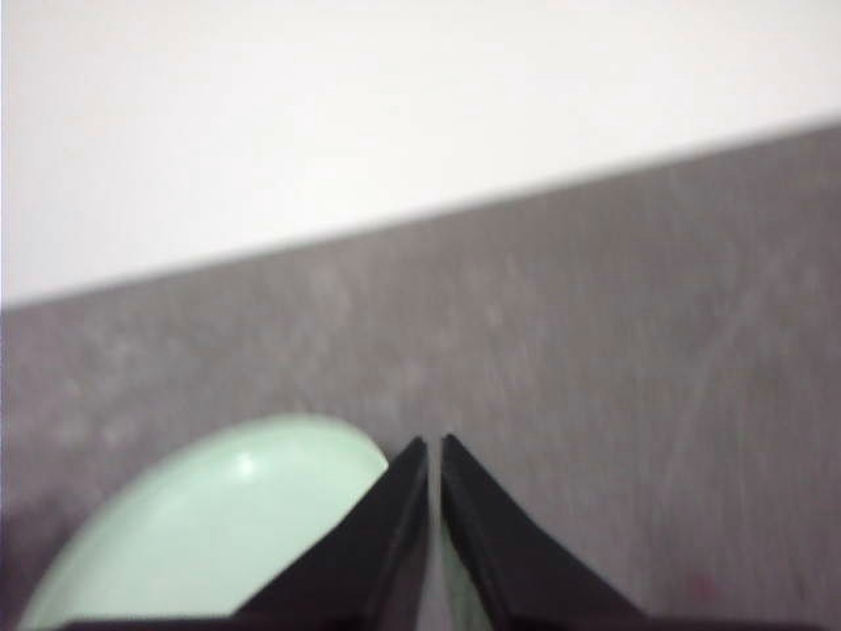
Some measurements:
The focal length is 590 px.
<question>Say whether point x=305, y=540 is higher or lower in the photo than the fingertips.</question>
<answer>lower</answer>
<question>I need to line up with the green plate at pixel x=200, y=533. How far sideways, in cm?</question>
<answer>13.9 cm left</answer>
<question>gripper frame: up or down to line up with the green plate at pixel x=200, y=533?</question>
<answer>down</answer>
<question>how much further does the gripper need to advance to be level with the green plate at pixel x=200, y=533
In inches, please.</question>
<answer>roughly 7.2 in</answer>
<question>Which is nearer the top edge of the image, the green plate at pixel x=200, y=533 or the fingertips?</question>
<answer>the fingertips</answer>
